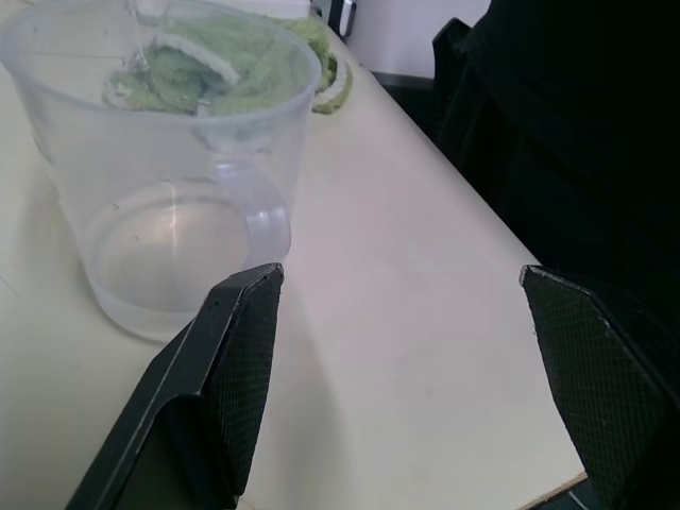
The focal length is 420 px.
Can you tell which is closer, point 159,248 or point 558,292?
point 558,292

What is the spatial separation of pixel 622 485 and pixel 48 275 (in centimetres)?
19.3

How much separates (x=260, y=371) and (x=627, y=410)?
6.0cm

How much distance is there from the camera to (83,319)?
6.26 inches

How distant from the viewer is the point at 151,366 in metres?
0.061

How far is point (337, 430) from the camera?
0.505ft

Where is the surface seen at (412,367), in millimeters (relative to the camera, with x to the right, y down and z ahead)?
(33, 48, 180)

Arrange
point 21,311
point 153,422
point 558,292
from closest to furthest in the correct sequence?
point 153,422 < point 558,292 < point 21,311

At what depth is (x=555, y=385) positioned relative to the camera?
8.4 cm

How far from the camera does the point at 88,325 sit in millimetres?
158

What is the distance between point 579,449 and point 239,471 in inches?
2.34

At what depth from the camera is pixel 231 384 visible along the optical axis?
6.5cm

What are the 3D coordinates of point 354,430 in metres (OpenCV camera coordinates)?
(0.007, 0.065, 0.156)

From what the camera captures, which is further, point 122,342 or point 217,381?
point 122,342

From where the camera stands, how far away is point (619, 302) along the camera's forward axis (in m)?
0.070

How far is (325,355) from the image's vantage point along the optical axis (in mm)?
175

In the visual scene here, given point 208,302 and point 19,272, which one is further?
point 19,272

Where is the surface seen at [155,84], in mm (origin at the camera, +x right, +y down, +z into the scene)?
(-109, -103, 248)

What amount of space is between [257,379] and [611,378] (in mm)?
59

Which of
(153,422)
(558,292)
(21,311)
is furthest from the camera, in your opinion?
(21,311)

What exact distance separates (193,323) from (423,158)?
290 mm

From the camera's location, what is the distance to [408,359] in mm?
183

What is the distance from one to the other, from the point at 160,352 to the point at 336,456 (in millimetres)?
105
